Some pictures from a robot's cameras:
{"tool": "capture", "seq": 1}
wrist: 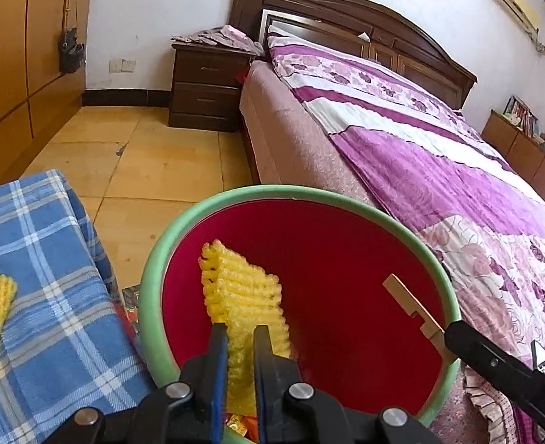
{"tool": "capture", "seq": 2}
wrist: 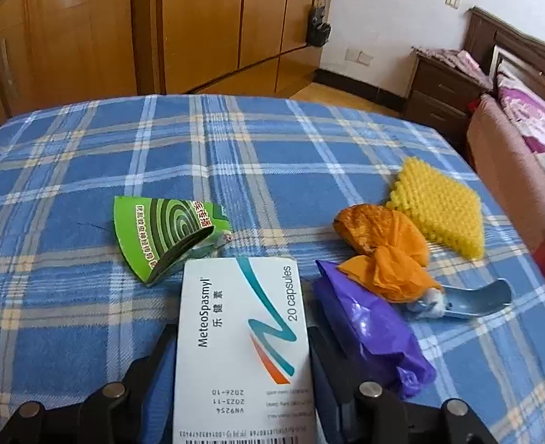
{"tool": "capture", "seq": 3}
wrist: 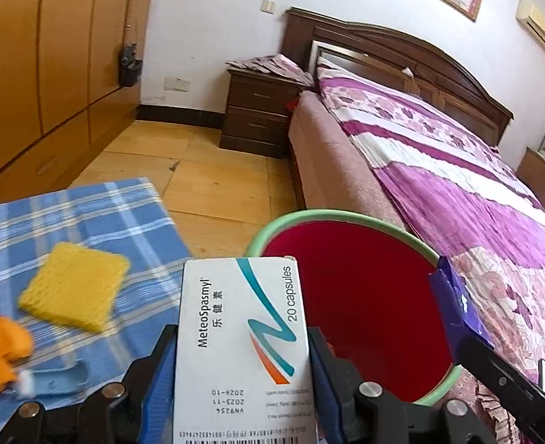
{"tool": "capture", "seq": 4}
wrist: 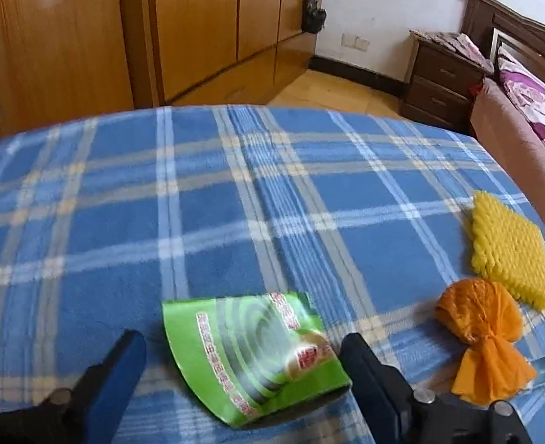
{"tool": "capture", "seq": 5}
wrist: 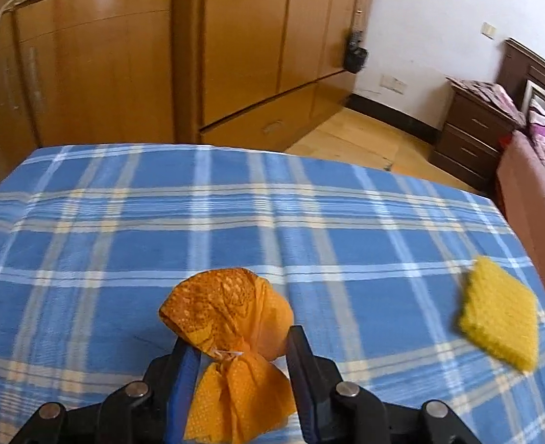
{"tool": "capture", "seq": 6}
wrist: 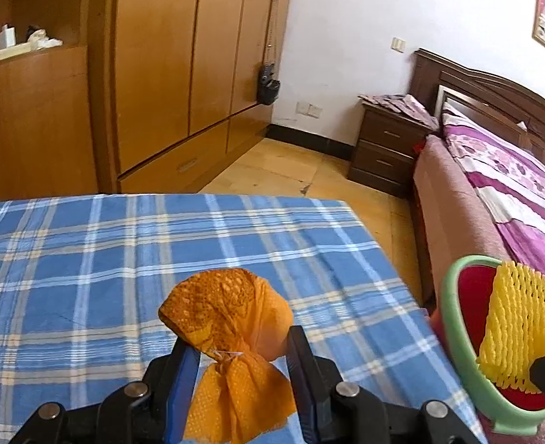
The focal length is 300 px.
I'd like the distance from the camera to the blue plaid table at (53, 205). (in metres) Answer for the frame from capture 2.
approx. 0.17 m

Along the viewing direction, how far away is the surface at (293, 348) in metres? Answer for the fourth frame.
approx. 0.11 m

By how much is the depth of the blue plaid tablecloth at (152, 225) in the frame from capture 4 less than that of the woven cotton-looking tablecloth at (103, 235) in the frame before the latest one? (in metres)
0.03 m

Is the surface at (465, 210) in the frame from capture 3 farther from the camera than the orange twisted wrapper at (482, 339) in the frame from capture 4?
yes

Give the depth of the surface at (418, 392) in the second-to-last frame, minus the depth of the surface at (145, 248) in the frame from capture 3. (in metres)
-0.14 m

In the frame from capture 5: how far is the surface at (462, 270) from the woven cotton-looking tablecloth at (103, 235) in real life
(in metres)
approx. 0.28 m

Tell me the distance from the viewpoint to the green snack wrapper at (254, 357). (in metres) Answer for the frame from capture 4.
approx. 0.10 m

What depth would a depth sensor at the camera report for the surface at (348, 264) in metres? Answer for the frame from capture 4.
approx. 0.15 m

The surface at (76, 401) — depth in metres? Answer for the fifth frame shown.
approx. 0.10 m

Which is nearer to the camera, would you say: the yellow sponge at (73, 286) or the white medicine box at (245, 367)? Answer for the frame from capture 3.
the white medicine box

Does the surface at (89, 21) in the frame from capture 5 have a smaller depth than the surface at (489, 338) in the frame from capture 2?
no

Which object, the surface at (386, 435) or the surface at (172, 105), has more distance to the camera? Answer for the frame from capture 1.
the surface at (172, 105)

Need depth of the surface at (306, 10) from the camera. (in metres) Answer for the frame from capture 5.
approx. 0.91 m

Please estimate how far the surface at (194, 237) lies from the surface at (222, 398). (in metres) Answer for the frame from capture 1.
approx. 0.16 m

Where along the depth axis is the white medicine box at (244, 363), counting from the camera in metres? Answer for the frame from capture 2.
approx. 0.10 m

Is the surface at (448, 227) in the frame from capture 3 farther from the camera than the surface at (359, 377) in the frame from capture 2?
yes

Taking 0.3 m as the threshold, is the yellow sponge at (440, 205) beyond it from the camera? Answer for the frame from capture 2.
no

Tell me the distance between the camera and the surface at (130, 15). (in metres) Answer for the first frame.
approx. 1.42 m

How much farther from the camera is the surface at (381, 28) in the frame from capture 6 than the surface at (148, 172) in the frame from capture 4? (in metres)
1.45 m

